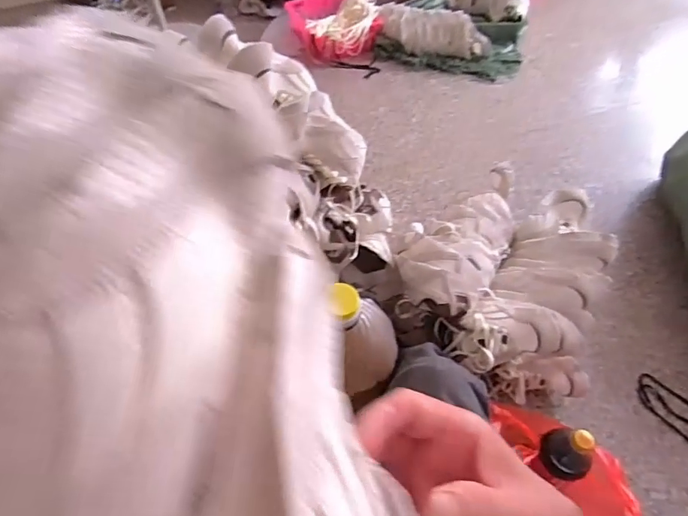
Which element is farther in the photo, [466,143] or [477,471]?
[466,143]

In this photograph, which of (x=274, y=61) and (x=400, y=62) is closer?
(x=274, y=61)

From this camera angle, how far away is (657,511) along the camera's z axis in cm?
80.9

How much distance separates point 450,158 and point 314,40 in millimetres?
710

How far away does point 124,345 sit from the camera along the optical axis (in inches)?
4.47

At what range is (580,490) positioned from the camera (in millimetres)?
723

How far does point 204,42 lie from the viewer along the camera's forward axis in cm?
64.5

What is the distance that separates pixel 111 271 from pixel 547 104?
1746mm

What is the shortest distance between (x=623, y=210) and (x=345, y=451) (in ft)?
4.58

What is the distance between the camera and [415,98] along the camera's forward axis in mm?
1608

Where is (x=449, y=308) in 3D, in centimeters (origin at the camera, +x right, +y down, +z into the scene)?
(17.4, 8.3, 73.5)

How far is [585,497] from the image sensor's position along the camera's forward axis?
714 mm

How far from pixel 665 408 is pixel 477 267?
21.03 inches

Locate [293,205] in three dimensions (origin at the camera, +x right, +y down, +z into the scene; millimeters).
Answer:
(-70, -73, 622)

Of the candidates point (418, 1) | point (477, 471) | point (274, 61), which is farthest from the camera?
point (418, 1)

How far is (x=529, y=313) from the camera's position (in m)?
0.76

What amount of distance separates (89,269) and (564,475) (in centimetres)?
75.7

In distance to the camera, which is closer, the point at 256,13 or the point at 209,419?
the point at 209,419

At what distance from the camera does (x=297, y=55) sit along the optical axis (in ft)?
5.88

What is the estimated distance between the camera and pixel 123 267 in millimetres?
119

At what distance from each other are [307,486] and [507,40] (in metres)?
2.02

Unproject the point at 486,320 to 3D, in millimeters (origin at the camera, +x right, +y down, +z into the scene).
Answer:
(254, 111, 795)

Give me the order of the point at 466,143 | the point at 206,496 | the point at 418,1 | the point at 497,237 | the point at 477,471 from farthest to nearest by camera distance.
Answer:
the point at 418,1, the point at 466,143, the point at 497,237, the point at 477,471, the point at 206,496
